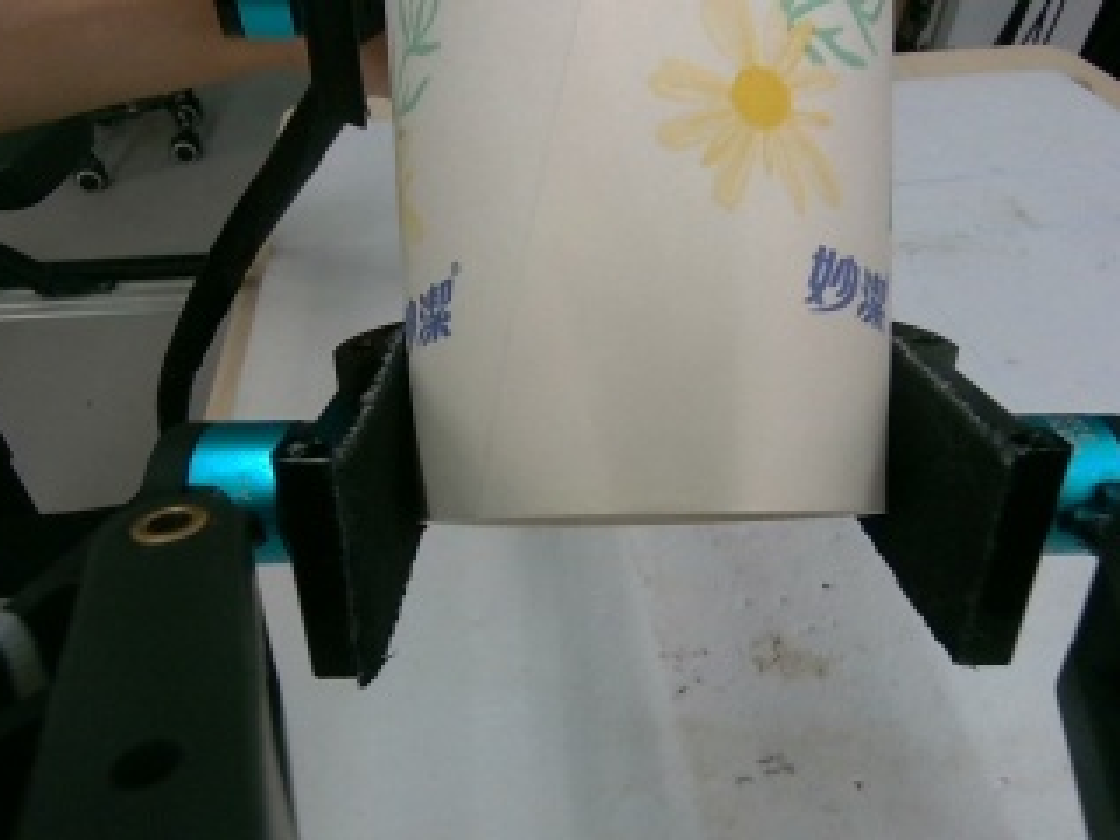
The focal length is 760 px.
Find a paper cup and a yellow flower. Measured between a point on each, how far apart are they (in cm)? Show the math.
Paper cup: at (645, 141), depth ~ 7.4 cm
Yellow flower: at (750, 120), depth ~ 7.4 cm
Difference in the image plane ~ 1.1 cm
Depth difference = 7.4 - 7.4 = 0.0 cm
Distance = sqrt(difference in the image plane**2 + depth difference**2) = sqrt(1.1**2 + 0.0**2) = 1.1 cm
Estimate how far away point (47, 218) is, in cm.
168.6
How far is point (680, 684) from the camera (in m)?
0.21
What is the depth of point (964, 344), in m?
0.32
